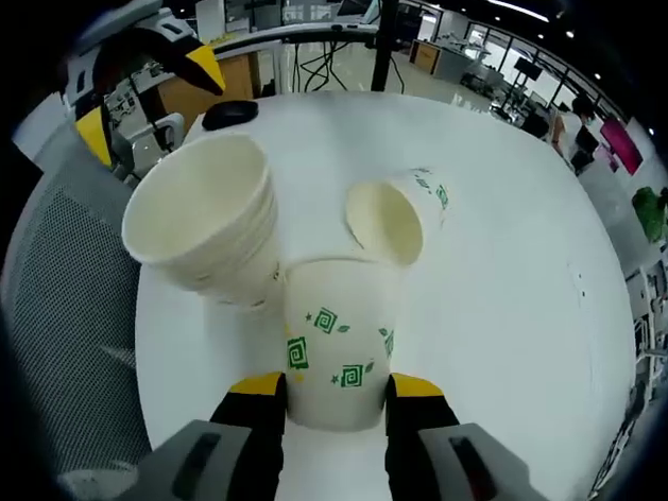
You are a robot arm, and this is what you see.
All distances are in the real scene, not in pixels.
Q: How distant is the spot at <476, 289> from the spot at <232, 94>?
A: 186.6 centimetres or so.
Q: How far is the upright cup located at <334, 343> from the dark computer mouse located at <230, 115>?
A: Roughly 36.5 centimetres in a straight line.
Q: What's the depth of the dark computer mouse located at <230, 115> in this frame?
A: About 28.3 centimetres.
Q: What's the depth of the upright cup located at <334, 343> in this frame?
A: Roughly 8.8 centimetres from the viewpoint.
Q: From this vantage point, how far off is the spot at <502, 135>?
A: It's about 38.7 centimetres away.
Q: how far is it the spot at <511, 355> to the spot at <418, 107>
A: Around 45.4 centimetres, point to point.
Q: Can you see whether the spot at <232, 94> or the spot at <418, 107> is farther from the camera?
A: The spot at <232, 94>, by depth.
